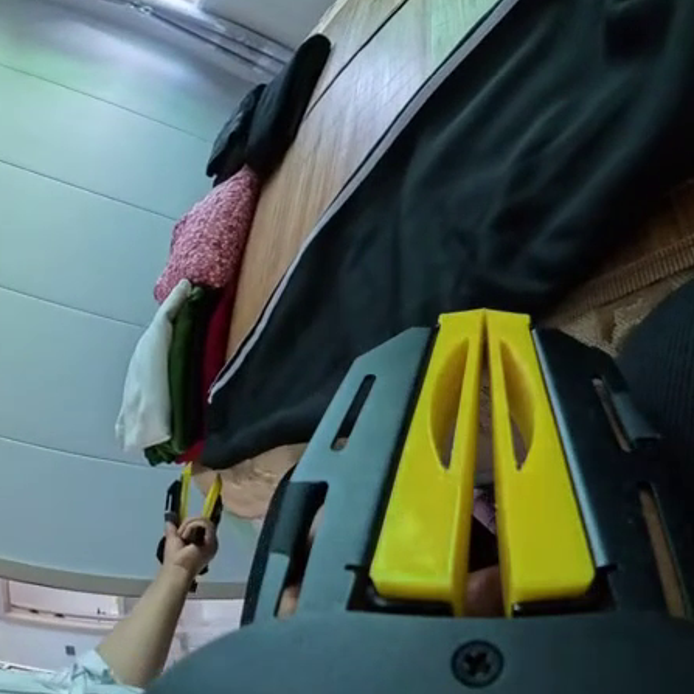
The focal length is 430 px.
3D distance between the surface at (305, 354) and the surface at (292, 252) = 33.8 centimetres
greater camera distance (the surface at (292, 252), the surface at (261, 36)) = The surface at (261, 36)
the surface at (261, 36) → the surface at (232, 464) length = 293.4 centimetres
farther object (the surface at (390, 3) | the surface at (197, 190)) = The surface at (197, 190)
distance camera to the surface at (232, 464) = 87.5 centimetres
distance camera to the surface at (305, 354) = 61.3 centimetres
